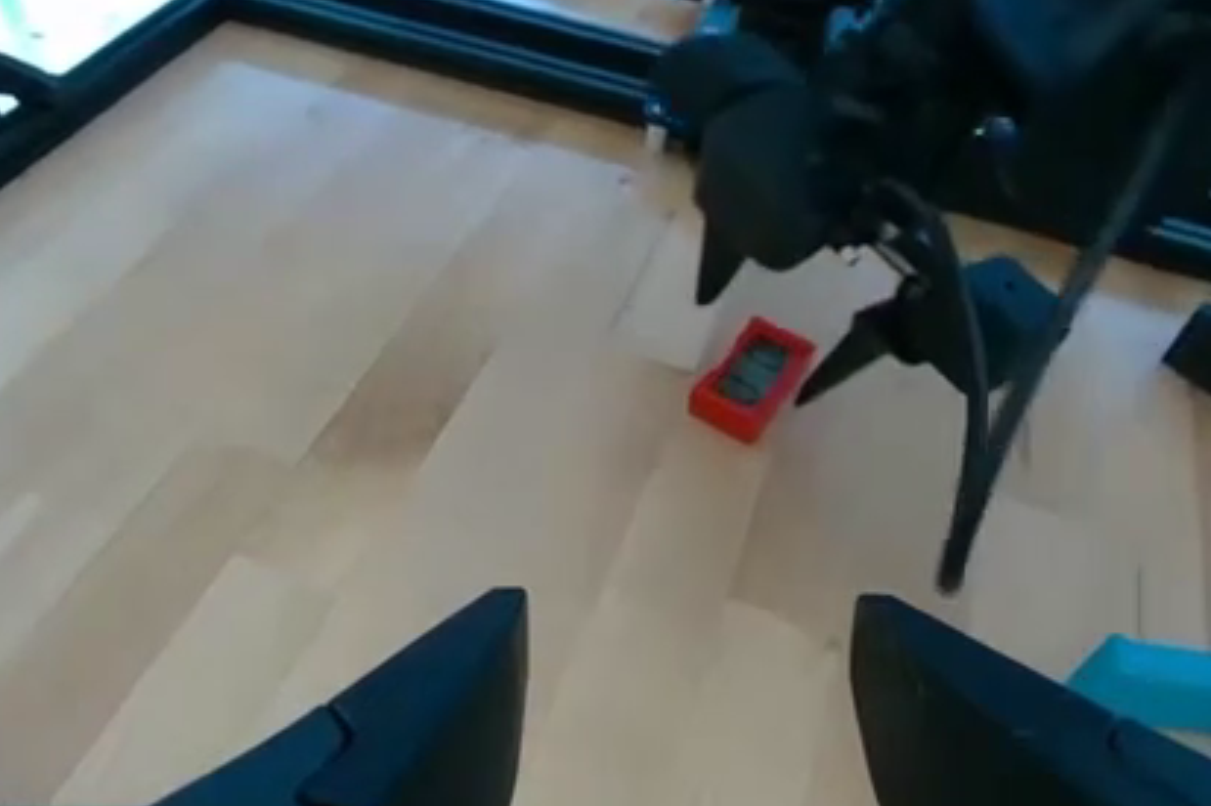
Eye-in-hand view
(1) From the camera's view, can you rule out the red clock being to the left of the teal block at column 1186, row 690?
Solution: no
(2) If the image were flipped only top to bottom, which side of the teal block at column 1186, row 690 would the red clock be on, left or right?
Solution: left
